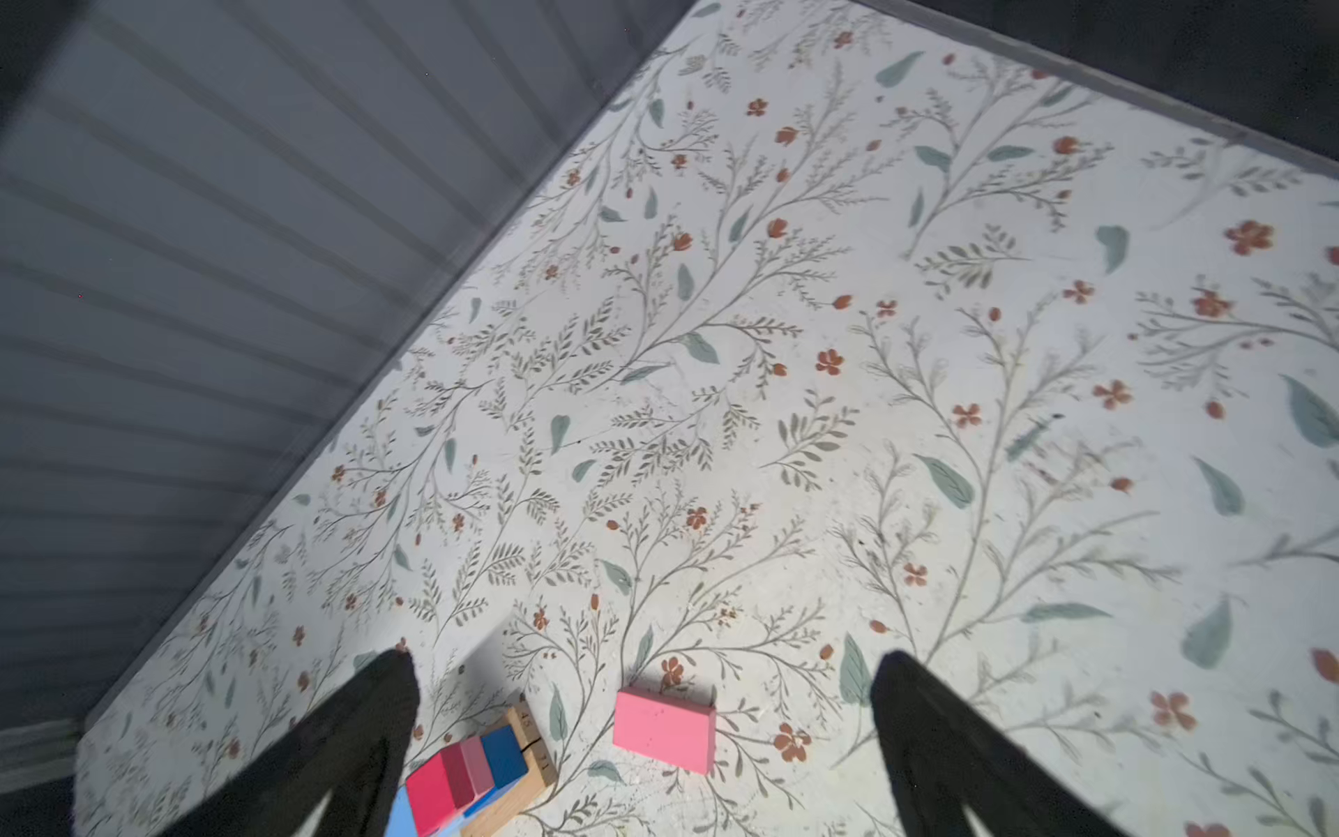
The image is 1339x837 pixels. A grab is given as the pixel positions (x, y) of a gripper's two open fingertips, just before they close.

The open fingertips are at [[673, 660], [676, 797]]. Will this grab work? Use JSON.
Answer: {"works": true}

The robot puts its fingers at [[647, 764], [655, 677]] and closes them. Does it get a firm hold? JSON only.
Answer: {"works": true}

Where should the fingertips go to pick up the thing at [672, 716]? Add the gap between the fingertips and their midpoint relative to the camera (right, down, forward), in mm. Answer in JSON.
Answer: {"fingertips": [[665, 776], [672, 675]], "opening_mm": 51, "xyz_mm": [14, 180, 285]}

